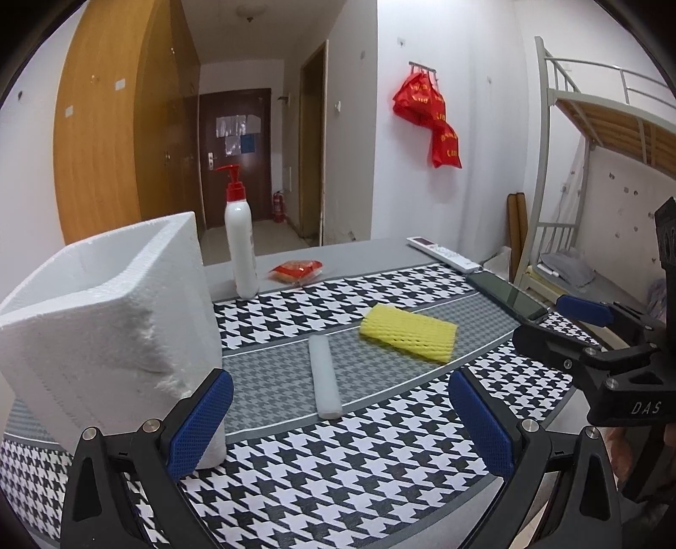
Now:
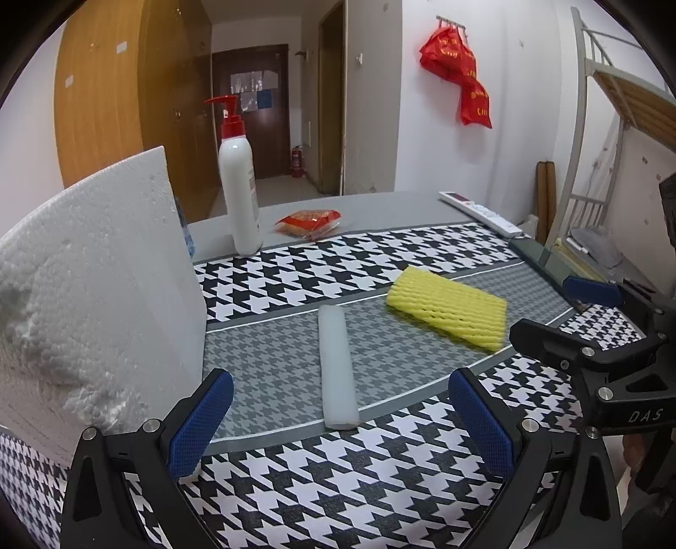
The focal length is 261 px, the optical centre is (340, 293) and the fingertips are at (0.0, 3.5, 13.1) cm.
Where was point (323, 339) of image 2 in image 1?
[313, 359]
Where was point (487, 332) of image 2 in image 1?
[438, 348]
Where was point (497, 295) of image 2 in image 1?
[451, 321]
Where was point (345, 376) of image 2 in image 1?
[331, 383]
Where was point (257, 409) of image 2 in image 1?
[267, 408]
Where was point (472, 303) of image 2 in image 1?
[427, 328]
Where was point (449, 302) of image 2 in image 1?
[408, 329]
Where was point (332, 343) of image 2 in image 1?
[320, 361]
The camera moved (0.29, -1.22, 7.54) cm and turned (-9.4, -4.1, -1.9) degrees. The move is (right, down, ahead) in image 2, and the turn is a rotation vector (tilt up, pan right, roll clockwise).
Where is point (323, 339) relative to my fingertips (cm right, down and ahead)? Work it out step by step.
Match in image 1: (313, 359)
Lens distortion: small
With the camera's turn undone = (313, 359) rotated by (9.4, 4.1, 1.9) degrees = (331, 314)
Parallax in y = 314 − 339 = -25 px
Pixels from centre = 314 − 293 = 21 px
Depth = (focal length × move down − pixels from centre × move ahead) ÷ parallax = (261 × (-1.22) − 21 × 7.54) ÷ (-25) = (-318.42 − 158.34) ÷ (-25) = -476.76 ÷ (-25) = 19.1 cm
Right of the camera = (x − centre x) × depth ÷ focal length = (323 − 340) × 19.1 ÷ 261 = -1.2 cm
Down from the camera = (y − centre y) × depth ÷ focal length = (339 − 293) × 19.1 ÷ 261 = 3.4 cm
From the fingertips = (right, down, depth) − fingertips = (-1.2, 3.4, 19.1) − (0.0, 3.5, 13.1) = (-1.2, -0.1, 6.0) cm
Would the fingertips close on that exact spot? no
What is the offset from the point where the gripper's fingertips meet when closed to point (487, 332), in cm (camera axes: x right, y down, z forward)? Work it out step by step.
Match in image 1: (438, 348)
Lens distortion: too large to triangulate
Depth ≈ 19.3 cm
Right of the camera ≈ 12.4 cm
Down from the camera ≈ 3.3 cm
From the fingertips = (right, down, depth) − fingertips = (12.4, 3.3, 19.3) − (0.0, 3.5, 13.1) = (12.4, -0.2, 6.2) cm
Would the fingertips close on that exact spot? no
